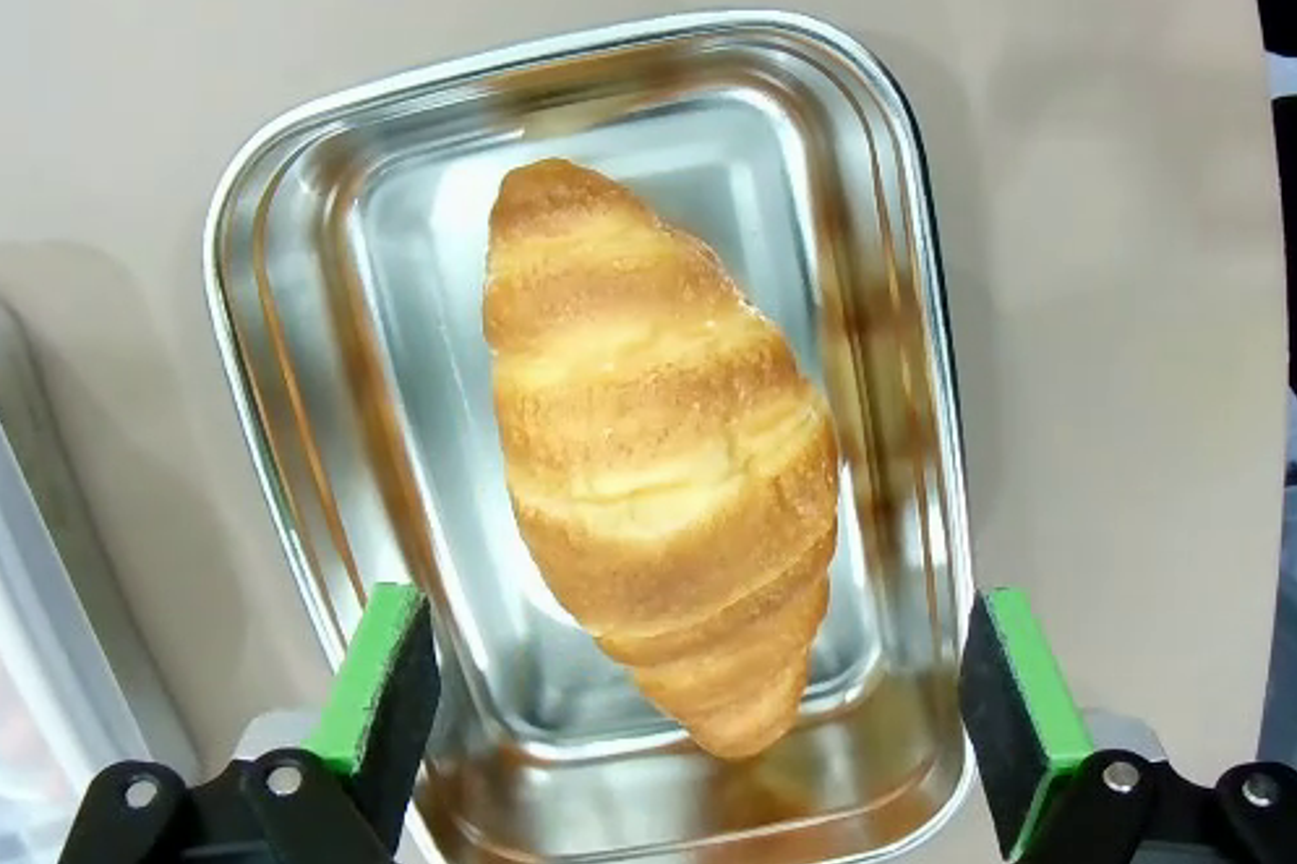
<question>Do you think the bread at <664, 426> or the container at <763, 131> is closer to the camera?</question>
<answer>The bread</answer>
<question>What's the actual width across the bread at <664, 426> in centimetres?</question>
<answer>6.5 centimeters</answer>
